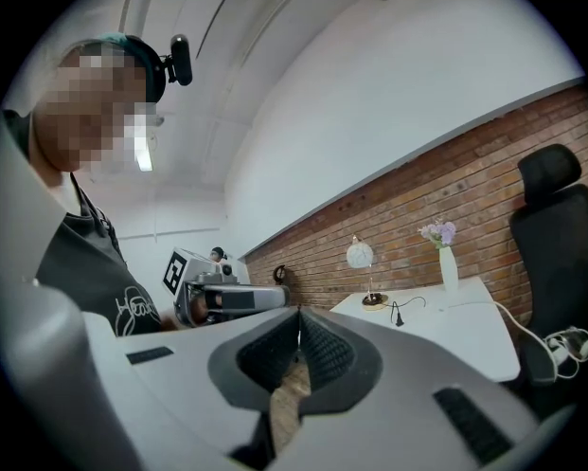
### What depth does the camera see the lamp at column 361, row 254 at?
61.9 centimeters.

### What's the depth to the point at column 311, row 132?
95.6 centimeters.

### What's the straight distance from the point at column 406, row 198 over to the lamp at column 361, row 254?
43.5 centimeters.

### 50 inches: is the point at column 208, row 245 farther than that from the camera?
Yes.

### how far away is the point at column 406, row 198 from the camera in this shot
65.8 centimeters.

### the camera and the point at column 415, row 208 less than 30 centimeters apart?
No.

